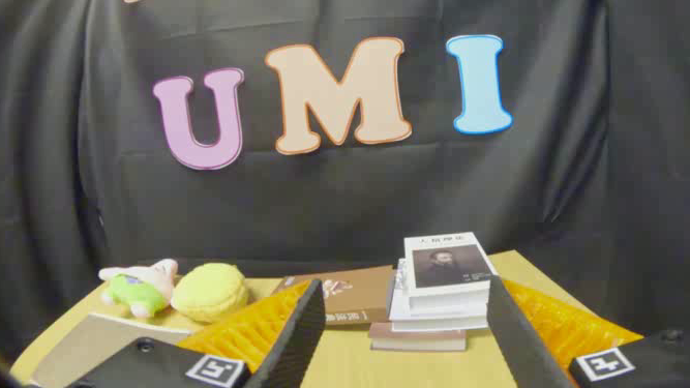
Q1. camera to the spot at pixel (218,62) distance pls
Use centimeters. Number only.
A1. 87.8

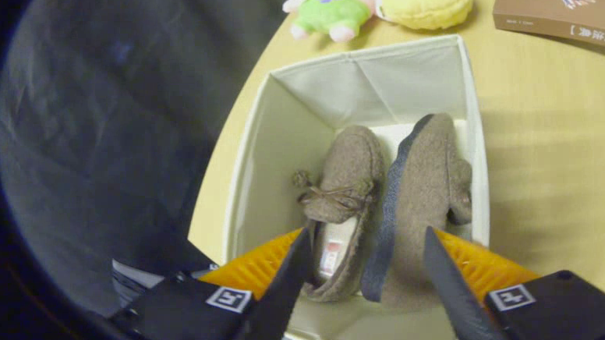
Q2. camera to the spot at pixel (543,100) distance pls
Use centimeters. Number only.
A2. 21.1

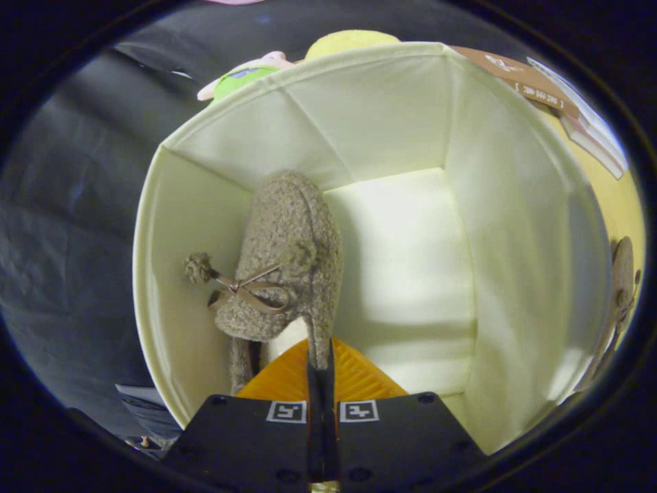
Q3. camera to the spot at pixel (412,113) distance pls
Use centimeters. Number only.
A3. 11.9

